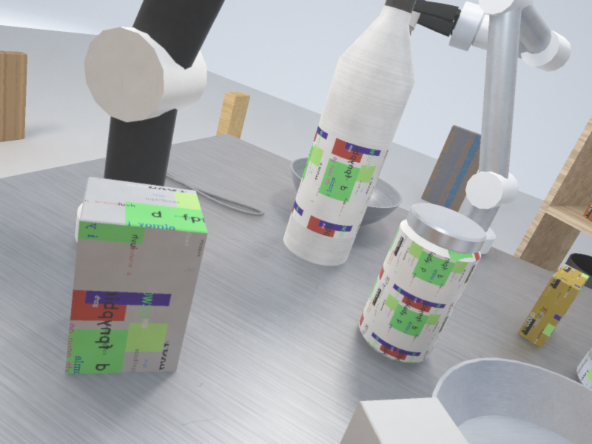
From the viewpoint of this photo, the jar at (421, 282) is 39.3 cm away.
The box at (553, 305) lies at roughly 51.6 cm from the camera.
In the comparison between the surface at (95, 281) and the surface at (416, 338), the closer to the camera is the surface at (95, 281).
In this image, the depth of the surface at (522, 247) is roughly 120.3 cm.
